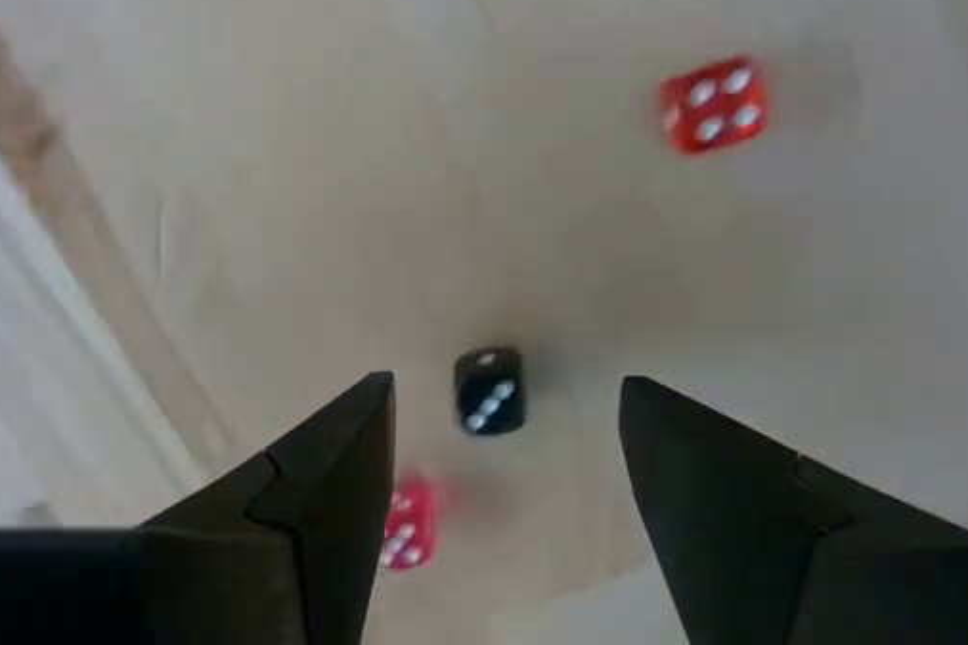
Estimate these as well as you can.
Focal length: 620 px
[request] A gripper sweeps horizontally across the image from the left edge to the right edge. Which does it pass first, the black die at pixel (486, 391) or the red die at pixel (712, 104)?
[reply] The black die
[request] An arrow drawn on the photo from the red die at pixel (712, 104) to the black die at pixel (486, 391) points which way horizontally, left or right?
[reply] Left
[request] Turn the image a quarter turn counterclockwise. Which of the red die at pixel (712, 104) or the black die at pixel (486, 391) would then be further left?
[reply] The red die
